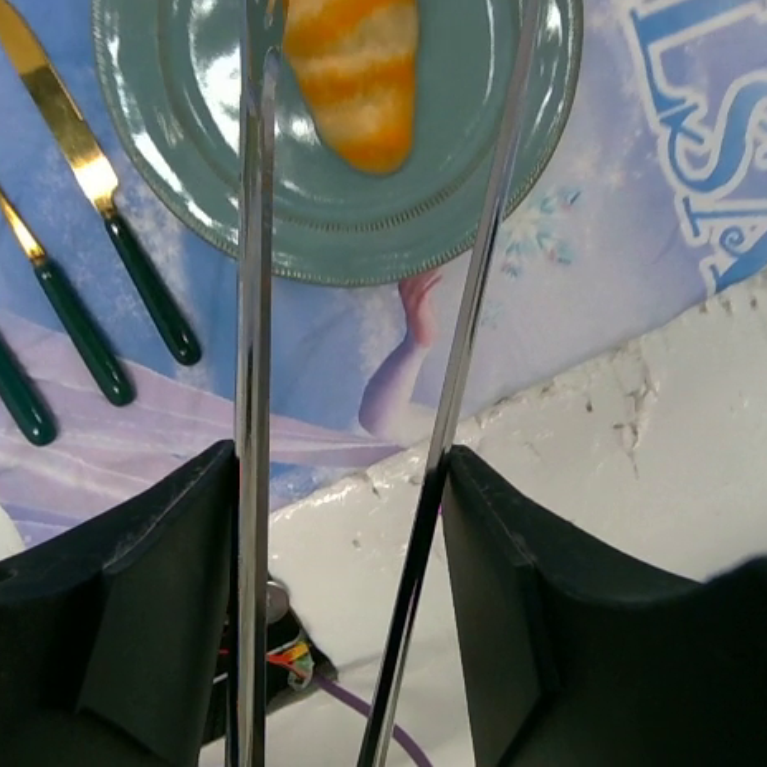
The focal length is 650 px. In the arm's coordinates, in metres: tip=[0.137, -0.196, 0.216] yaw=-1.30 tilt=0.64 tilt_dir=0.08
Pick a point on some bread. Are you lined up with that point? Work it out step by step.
Bread: pixel (351, 32)
Spot straight below the gripper: (306, 317)
Error right in the picture ≈ 0.019 m
Error up in the picture ≈ 0.128 m
Picture right, in the arm's axes = (cos(yaw), sin(yaw)) = (cos(-1.30), sin(-1.30)) = (0.267, -0.964)
Picture up, in the arm's axes = (-sin(yaw), cos(yaw)) = (0.964, 0.267)
Move = error right × picture right + error up × picture up = 0.019 × (0.267, -0.964) + 0.128 × (0.964, 0.267) = (0.128, 0.016) m
New position = tip + move = (0.137, -0.196) + (0.128, 0.016) = (0.265, -0.180) m
Distance to move = √(0.128² + 0.016²) = 0.129 m
Lined up (within 0.02 m)? 0.129 ≥ 0.02, so no
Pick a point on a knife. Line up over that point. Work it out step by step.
Knife: pixel (95, 172)
Spot straight below the gripper: (306, 317)
Error right in the picture ≈ -0.100 m
Error up in the picture ≈ 0.072 m
Picture right, in the arm's axes = (cos(yaw), sin(yaw)) = (cos(-1.30), sin(-1.30)) = (0.267, -0.964)
Picture up, in the arm's axes = (-sin(yaw), cos(yaw)) = (0.964, 0.267)
Move = error right × picture right + error up × picture up = -0.100 × (0.267, -0.964) + 0.072 × (0.964, 0.267) = (0.043, 0.116) m
New position = tip + move = (0.137, -0.196) + (0.043, 0.116) = (0.180, -0.080) m
Distance to move = √(0.043² + 0.116²) = 0.124 m
Lined up before moving (within 0.02 m)? 0.124 ≥ 0.02, so no
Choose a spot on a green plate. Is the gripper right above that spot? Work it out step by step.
Green plate: pixel (351, 228)
Spot straight below the gripper: (306, 317)
Error right in the picture ≈ 0.022 m
Error up in the picture ≈ 0.046 m
Picture right, in the arm's axes = (cos(yaw), sin(yaw)) = (cos(-1.30), sin(-1.30)) = (0.267, -0.964)
Picture up, in the arm's axes = (-sin(yaw), cos(yaw)) = (0.964, 0.267)
Move = error right × picture right + error up × picture up = 0.022 × (0.267, -0.964) + 0.046 × (0.964, 0.267) = (0.050, -0.009) m
New position = tip + move = (0.137, -0.196) + (0.050, -0.009) = (0.187, -0.205) m
Distance to move = √(0.050² + (-0.009)²) = 0.051 m
Lined up (within 0.02 m)? 0.051 ≥ 0.02, so no
